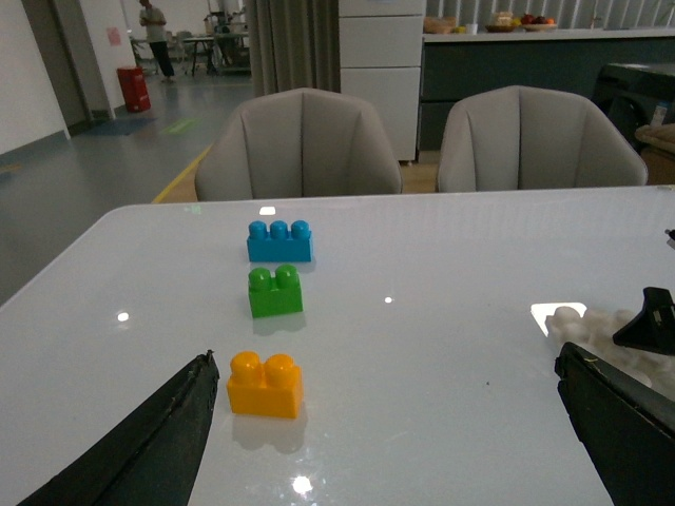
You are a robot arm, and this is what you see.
In the real scene, the spot at pixel x=91, y=399 and the yellow block near x=267, y=386 are separated by 19.8 centimeters, point to point.
Looking through the camera, the spot at pixel x=91, y=399 is about 42.9 centimeters away.
Between the spot at pixel x=381, y=195 and the spot at pixel x=79, y=402, the one that comes first in depth is the spot at pixel x=79, y=402.
Of the yellow block near x=267, y=386 and the spot at pixel x=345, y=331, the one farther from the camera is the spot at pixel x=345, y=331.
The scene depth at the spot at pixel x=138, y=451 is 6.9 centimeters.
